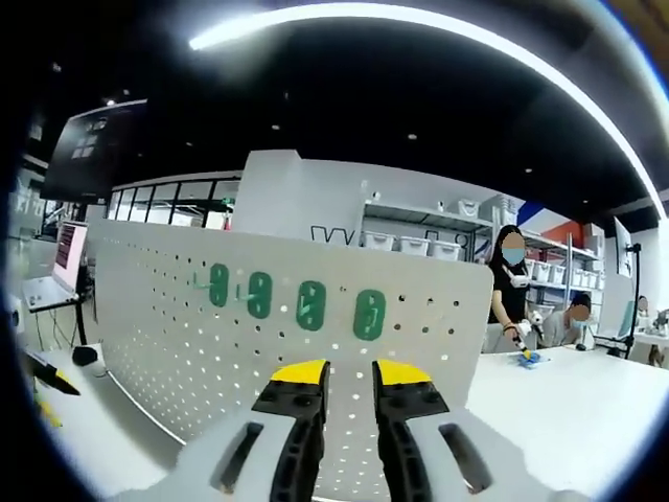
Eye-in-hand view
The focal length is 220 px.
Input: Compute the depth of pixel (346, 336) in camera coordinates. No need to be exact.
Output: 0.2m
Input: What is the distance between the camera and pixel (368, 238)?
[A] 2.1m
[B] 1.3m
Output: A
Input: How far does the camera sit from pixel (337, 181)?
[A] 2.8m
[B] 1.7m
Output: A
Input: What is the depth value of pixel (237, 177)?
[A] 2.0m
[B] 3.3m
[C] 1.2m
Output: B
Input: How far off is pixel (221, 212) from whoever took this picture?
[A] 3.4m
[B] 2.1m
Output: A
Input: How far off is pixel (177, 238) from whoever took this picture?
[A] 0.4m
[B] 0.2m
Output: B
